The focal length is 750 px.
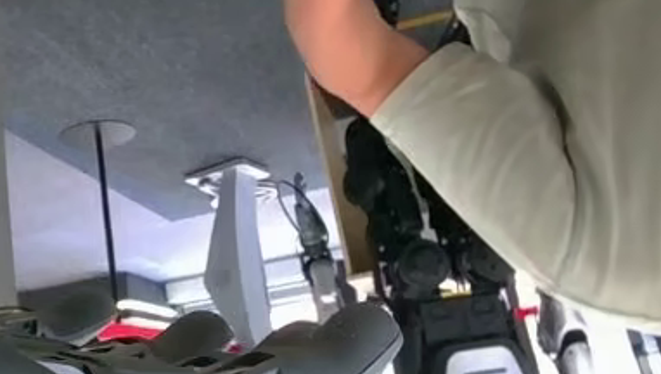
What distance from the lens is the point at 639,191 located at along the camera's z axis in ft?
2.13

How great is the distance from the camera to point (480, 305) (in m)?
1.77

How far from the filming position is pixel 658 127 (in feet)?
2.13

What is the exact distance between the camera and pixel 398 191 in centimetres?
195.7

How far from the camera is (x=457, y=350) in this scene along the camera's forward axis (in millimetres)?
1647

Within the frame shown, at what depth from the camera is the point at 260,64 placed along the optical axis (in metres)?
2.22

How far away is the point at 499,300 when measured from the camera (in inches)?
70.72
